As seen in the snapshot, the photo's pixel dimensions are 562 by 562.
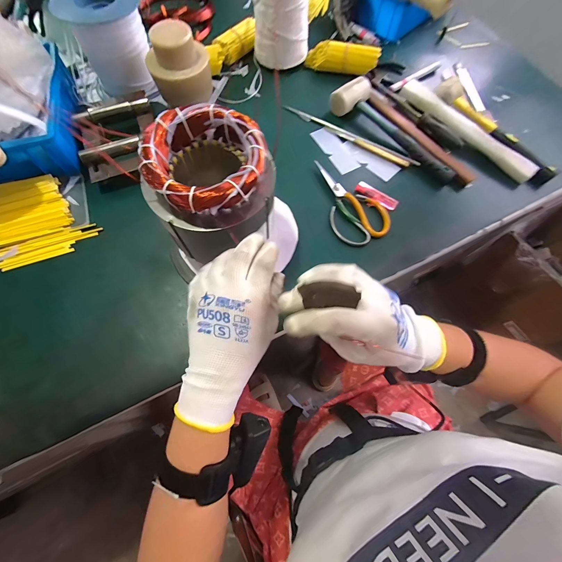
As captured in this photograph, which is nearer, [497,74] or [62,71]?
[62,71]

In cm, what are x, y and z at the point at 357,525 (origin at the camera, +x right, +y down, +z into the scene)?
(5.8, 18.7, 20.9)

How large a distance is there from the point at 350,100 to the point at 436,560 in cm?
65.2

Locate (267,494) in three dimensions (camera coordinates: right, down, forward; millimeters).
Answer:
(-23, 380, 486)

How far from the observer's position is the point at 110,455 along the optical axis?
1.083m

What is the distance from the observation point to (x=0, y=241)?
44.5 centimetres

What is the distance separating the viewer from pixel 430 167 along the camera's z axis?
20.41 inches

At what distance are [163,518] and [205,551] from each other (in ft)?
0.152

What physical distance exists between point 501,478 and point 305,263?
0.349 metres

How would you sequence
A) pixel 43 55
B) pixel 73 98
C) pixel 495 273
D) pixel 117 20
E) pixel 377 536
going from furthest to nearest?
1. pixel 495 273
2. pixel 73 98
3. pixel 117 20
4. pixel 43 55
5. pixel 377 536

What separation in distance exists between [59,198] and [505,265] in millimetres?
1175

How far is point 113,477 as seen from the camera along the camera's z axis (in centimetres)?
106.2

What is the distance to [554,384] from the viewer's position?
11.68 inches

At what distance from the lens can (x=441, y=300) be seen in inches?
45.53

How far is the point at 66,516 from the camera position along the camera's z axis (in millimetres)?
949

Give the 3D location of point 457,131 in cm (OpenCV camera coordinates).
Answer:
(34.9, -29.4, 54.0)

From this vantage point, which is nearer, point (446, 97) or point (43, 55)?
point (43, 55)

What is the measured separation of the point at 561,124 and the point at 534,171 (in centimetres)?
20.4

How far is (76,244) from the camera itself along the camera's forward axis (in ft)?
1.496

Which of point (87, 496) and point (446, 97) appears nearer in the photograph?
point (446, 97)

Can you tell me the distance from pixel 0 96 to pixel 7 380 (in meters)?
0.431

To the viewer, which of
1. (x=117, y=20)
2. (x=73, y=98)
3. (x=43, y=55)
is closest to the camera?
(x=43, y=55)

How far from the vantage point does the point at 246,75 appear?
62.4 cm
